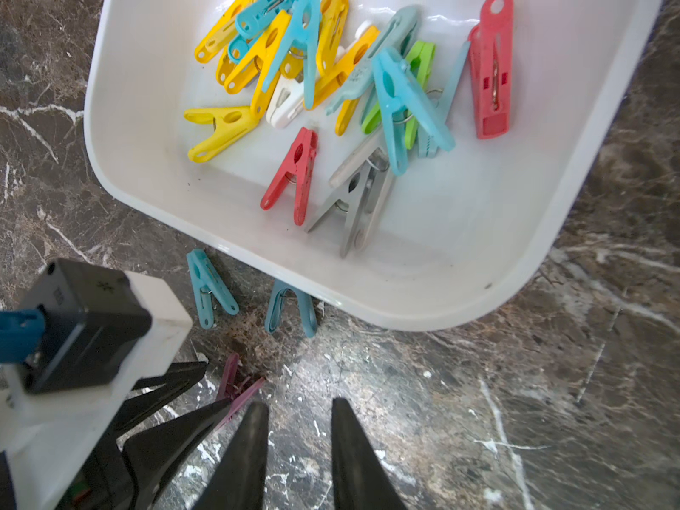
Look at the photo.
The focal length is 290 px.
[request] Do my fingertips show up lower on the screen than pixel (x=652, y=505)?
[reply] No.
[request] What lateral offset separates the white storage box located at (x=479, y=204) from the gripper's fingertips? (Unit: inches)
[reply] Maybe 3.8in to the right.
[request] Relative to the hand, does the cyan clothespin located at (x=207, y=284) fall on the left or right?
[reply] Left, judging by the image.
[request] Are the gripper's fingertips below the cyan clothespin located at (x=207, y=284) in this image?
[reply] Yes.
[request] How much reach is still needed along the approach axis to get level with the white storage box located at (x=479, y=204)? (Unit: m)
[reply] Something like 0.087m.
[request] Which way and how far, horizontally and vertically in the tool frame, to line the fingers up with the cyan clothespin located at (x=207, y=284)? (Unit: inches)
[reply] It's 2.7in to the left and 1.0in down in the gripper's frame.
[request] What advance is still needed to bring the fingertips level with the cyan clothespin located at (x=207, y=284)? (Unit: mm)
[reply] It's 116mm.
